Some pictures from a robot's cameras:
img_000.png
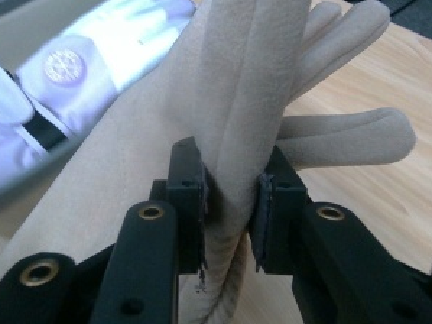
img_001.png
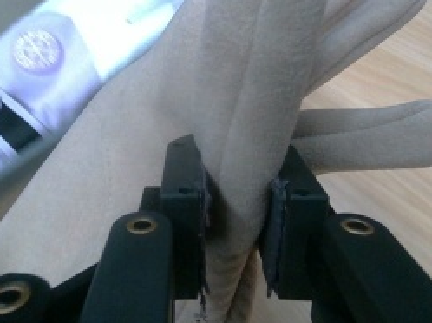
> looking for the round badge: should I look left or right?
Left
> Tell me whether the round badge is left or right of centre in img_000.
Left
